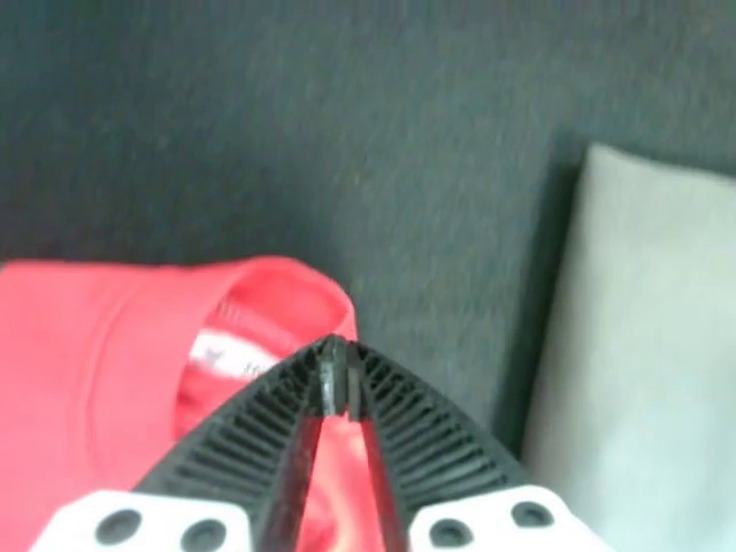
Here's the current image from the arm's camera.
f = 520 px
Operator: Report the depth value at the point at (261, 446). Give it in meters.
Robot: 0.091 meters
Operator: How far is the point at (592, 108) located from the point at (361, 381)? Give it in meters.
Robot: 0.102 meters
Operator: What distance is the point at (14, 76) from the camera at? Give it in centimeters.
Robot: 13.4 centimeters
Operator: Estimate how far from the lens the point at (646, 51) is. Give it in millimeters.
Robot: 149 millimeters
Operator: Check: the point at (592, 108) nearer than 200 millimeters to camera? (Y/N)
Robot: Y
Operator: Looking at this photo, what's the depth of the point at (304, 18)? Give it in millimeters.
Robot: 139 millimeters
